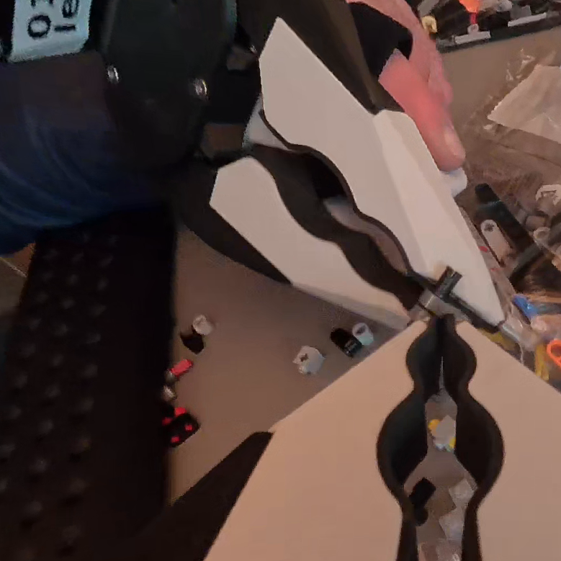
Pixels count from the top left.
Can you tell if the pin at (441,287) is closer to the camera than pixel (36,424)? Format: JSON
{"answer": true}
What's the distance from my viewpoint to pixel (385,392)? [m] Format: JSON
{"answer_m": 0.101}
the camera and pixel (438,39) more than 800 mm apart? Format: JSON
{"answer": false}
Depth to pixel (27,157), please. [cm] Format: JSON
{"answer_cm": 38.2}
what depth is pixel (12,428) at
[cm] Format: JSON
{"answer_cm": 31.9}
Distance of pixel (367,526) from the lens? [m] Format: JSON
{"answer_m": 0.073}
